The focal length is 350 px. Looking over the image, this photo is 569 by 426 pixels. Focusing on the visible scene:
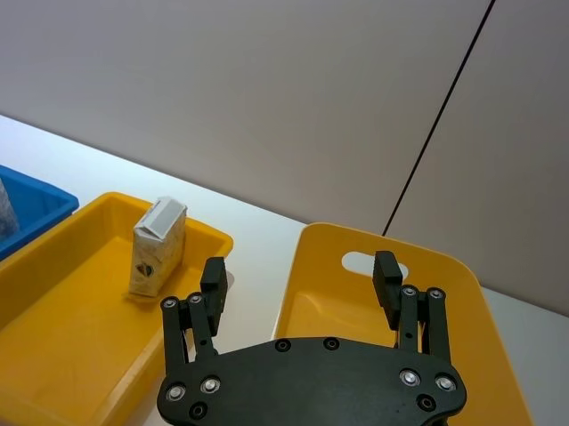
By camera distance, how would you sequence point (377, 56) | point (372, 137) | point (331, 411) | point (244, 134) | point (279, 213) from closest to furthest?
1. point (331, 411)
2. point (377, 56)
3. point (372, 137)
4. point (244, 134)
5. point (279, 213)

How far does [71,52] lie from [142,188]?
9.45 inches

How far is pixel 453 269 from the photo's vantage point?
40.1 cm

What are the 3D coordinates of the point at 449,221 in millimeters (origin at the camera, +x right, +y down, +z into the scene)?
(247, 12, 521)

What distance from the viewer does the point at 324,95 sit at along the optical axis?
47.8cm

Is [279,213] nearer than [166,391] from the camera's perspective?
No

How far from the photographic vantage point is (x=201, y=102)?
537mm

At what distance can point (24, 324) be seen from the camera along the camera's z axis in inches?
13.97

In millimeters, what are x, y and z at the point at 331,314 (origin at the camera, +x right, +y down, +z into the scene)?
(61, 131, 451)

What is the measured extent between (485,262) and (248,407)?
0.549 metres

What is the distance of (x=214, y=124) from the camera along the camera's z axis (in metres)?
0.553

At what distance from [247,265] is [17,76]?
20.80 inches

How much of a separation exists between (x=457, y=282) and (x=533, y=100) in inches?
9.19

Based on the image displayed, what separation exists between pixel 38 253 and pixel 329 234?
12.18 inches

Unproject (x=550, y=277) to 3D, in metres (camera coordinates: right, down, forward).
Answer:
(0.400, 0.096, 0.517)

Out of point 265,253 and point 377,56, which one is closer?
point 377,56

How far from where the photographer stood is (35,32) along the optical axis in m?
0.548

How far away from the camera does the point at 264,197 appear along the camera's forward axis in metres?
0.601

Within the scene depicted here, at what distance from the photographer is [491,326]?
0.340 metres

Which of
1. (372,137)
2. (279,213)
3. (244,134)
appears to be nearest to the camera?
(372,137)

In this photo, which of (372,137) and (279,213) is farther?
(279,213)

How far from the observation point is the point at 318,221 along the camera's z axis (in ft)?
1.949

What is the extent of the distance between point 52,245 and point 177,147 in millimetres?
275
